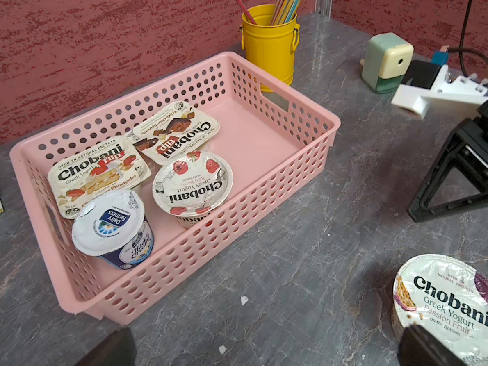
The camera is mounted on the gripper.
The width of the pink basket is 34.7 cm.
Seen from the camera, the pink basket lies at a depth of 31.1 cm.
